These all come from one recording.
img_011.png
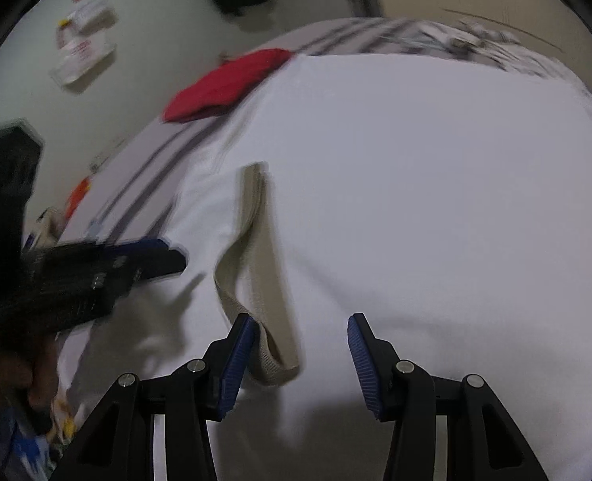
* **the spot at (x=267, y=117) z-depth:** 10.8 in
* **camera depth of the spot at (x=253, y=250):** 6.3 in
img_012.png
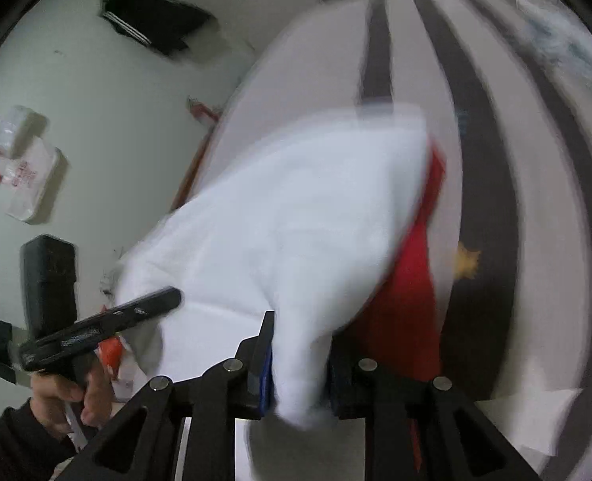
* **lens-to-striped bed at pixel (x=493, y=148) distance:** 6.4 in
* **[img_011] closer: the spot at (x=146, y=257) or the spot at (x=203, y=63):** the spot at (x=146, y=257)
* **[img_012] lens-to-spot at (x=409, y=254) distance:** 5.7 in
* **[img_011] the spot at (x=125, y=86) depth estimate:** 43.4 in
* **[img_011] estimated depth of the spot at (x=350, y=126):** 8.5 in
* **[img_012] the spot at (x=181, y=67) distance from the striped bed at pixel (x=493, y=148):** 77.5 in
